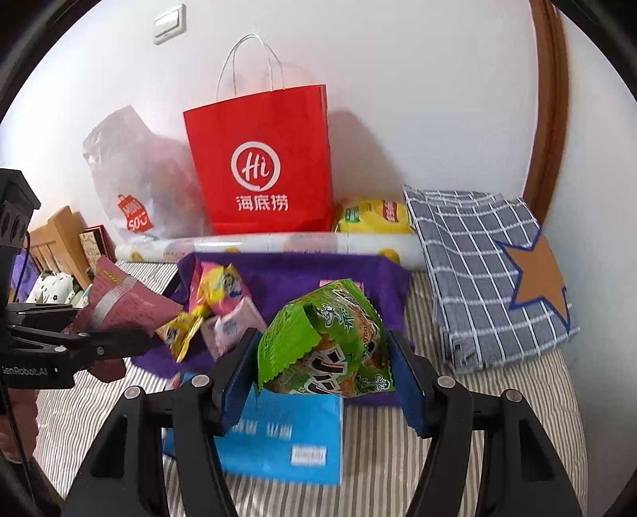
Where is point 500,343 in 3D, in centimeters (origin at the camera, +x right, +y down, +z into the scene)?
(21.5, 8.9, 23.2)

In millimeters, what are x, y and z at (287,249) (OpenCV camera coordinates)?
(-55, -32, 372)

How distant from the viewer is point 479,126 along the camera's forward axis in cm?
35.1

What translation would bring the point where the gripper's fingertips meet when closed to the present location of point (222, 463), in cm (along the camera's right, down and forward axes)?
(-8.1, 11.6, 0.8)

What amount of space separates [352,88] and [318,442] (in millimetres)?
501

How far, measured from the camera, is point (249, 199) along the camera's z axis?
38.9 cm

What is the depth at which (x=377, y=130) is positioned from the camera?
397 mm

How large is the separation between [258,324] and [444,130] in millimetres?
467

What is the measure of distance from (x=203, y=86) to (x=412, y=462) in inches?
26.45

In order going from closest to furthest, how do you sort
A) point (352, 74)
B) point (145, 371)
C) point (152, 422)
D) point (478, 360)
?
point (152, 422) → point (478, 360) → point (145, 371) → point (352, 74)

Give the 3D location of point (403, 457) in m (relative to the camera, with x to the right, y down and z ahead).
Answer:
(0.078, 0.182, 0.179)

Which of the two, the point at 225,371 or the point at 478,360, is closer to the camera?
the point at 225,371

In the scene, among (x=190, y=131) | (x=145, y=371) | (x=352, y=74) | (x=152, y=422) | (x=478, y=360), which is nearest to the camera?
(x=152, y=422)

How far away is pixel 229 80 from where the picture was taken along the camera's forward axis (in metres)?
0.34

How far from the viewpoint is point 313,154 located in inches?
12.67

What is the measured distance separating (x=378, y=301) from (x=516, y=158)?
45.9 centimetres

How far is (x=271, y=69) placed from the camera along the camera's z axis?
12.99 inches

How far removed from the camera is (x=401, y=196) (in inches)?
18.59

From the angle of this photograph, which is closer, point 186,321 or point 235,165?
point 186,321

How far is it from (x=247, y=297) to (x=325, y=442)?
0.613ft

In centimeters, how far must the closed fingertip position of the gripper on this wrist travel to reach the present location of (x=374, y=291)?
20.6

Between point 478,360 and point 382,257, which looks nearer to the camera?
point 478,360

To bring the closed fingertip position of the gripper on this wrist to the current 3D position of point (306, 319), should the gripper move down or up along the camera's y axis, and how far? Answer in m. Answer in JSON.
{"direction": "up", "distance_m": 0.020}

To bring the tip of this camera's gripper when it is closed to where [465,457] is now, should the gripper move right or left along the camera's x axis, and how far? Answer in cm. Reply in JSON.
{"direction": "right", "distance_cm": 3.5}

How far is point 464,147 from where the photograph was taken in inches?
15.22

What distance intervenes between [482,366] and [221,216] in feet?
1.54

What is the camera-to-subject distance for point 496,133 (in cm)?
35.0
